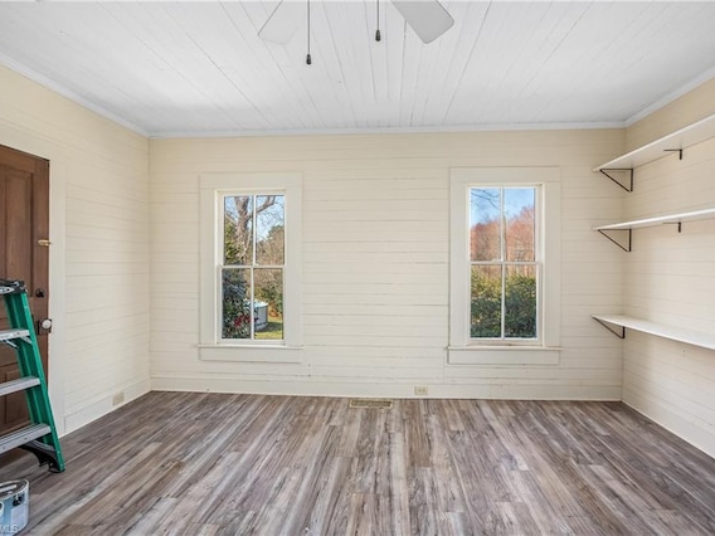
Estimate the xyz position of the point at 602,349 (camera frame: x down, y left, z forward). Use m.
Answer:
(0.81, -2.44, 3.72)

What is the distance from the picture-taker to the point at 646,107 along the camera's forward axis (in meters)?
3.31

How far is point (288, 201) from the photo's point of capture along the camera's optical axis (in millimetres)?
3968

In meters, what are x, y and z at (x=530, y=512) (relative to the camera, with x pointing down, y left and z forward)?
(1.36, -0.96, 2.09)

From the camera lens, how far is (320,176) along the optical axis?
3965 millimetres

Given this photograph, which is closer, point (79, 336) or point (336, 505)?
point (336, 505)

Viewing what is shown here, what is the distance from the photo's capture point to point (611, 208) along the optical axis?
3.70m

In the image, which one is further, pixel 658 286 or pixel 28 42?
pixel 658 286

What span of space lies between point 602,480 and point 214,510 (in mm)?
2368

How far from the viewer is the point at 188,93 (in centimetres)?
316

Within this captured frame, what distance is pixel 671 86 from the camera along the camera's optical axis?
2916 mm

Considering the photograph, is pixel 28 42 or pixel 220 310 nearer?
pixel 28 42

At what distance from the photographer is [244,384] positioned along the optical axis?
404 cm

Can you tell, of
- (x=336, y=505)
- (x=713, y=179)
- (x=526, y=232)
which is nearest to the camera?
(x=336, y=505)

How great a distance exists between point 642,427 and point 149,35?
465 cm

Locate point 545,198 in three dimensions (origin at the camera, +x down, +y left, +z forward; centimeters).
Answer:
(-70, -188, 375)

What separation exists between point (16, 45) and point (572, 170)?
4.52 metres

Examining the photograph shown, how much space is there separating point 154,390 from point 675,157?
17.5 ft

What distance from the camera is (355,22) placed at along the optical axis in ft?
7.15

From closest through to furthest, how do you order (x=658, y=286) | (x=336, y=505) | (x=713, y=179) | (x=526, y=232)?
(x=336, y=505)
(x=713, y=179)
(x=658, y=286)
(x=526, y=232)

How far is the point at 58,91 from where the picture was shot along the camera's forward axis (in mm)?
3041

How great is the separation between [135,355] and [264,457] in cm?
206

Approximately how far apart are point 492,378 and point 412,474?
5.57 feet
